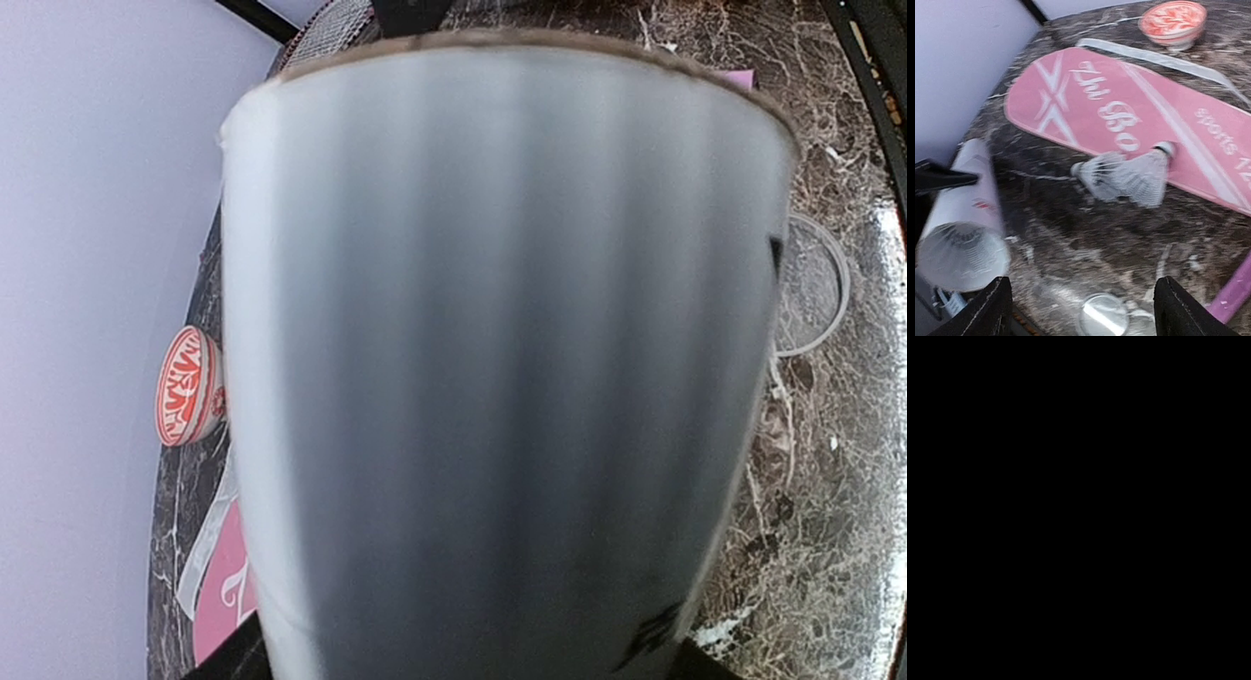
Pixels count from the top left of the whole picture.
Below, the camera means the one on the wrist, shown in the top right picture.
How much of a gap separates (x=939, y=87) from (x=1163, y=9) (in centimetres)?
60.1

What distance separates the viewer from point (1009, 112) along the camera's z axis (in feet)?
1.69

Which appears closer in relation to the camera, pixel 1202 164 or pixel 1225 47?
pixel 1202 164

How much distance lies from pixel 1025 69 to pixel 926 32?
32.0 cm

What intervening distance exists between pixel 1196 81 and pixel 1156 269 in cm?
27.4

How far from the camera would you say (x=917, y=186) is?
182 mm

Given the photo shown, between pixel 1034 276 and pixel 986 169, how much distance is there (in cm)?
16.4

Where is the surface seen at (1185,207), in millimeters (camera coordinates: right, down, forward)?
(118, 46, 258)

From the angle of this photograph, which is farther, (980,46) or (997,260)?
(980,46)

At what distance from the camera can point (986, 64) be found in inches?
26.38

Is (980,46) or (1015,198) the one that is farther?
(980,46)

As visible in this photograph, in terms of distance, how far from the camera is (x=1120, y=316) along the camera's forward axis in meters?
0.24

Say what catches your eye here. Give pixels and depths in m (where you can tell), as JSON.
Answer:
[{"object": "clear round lid", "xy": [1102, 317]}, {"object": "small red-and-white bowl", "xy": [1172, 20], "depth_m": 0.366}]

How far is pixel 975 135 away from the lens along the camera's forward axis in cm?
59.2

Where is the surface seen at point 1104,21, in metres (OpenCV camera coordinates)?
(0.055, -0.371, 0.533)

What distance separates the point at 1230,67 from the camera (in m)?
0.30

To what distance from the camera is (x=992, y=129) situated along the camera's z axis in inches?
21.88

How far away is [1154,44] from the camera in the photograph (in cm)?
40.5
